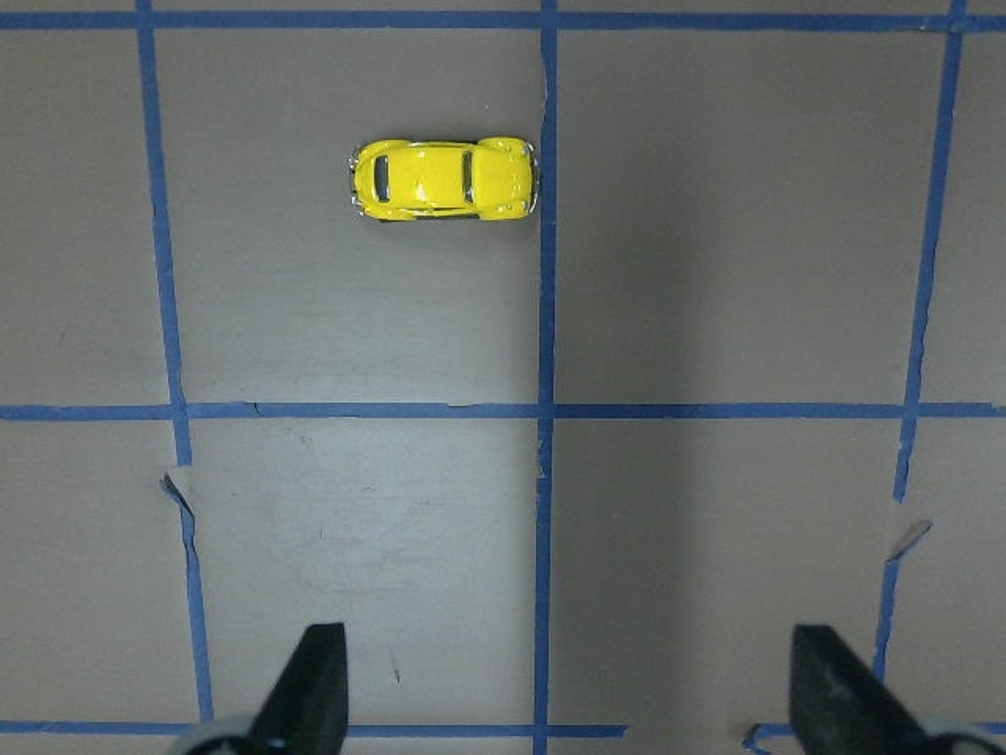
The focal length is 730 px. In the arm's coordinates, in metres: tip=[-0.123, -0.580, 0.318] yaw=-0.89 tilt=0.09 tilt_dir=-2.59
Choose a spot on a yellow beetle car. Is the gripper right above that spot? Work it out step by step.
Yellow beetle car: pixel (403, 180)
Going straight down, the gripper lands at: (532, 373)
Error right in the image ≈ -0.075 m
Error up in the image ≈ 0.120 m
Image right, in the arm's axes = (cos(yaw), sin(yaw)) = (cos(-0.89), sin(-0.89)) = (0.629, -0.777)
Image up, in the arm's axes = (-sin(yaw), cos(yaw)) = (0.777, 0.629)
Move = error right × image right + error up × image up = -0.075 × (0.629, -0.777) + 0.120 × (0.777, 0.629) = (0.046, 0.134) m
New position = tip + move = (-0.123, -0.580) + (0.046, 0.134) = (-0.077, -0.446) m
Length of the move = √(0.046² + 0.134²) = 0.142 m
Lined up (within 0.02 m)? 0.142 ≥ 0.02, so no
